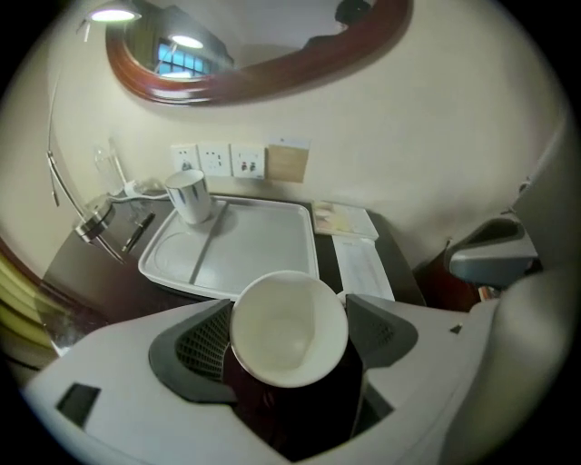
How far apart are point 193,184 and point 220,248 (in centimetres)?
12.4

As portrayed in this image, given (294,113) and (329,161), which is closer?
(294,113)

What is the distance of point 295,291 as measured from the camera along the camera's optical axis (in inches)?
3.79

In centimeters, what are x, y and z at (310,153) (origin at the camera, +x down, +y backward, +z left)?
(-19.7, -32.0, -5.5)

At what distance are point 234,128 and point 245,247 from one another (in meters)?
0.28

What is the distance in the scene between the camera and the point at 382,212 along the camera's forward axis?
0.44 metres

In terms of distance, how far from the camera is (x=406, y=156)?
11.77 inches

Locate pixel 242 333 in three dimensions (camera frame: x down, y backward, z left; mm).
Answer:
(69, -75, 30)

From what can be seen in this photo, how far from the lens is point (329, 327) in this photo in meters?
0.08

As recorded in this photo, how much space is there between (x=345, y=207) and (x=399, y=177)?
209 mm

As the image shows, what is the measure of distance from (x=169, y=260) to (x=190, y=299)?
0.08 m

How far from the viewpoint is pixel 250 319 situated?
0.08 meters

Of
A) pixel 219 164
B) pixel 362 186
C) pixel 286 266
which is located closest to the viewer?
pixel 286 266

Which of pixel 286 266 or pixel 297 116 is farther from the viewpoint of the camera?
pixel 297 116

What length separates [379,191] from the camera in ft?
1.26

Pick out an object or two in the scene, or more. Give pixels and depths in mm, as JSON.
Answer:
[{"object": "white cup", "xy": [289, 328], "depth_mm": 91}, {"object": "white tray", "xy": [244, 244], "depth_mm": 256}]

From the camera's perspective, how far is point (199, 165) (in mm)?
327

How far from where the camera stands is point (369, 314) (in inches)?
2.45
